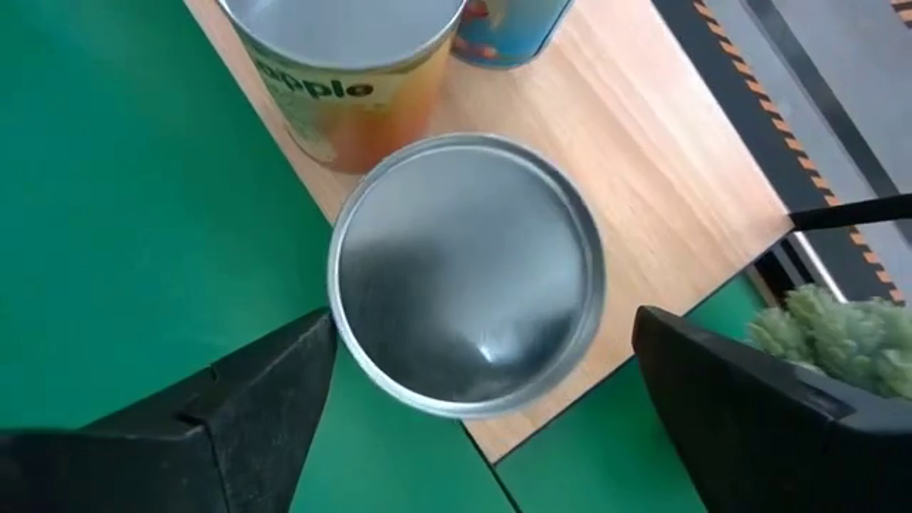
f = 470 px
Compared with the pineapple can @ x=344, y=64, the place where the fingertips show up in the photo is lower.
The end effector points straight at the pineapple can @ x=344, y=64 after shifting 36mm left and 59mm up.
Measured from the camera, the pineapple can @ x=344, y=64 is 110mm away.
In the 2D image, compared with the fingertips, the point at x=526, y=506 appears lower.
